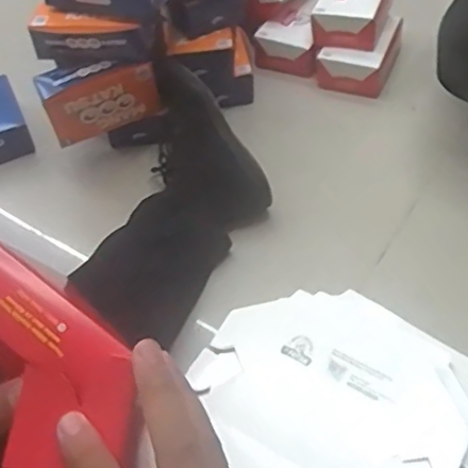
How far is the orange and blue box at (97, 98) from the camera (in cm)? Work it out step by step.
Edge pixels: (45, 112), (153, 75)
True size ~ 17.7 cm
Size in pixels = sqrt((153 - 45)**2 + (112 - 75)**2) = 114 px
Focal length ~ 630 px
Distance from the camera = focal length * true size / size in pixels = 630 * 17.7 / 114 = 97.8 cm
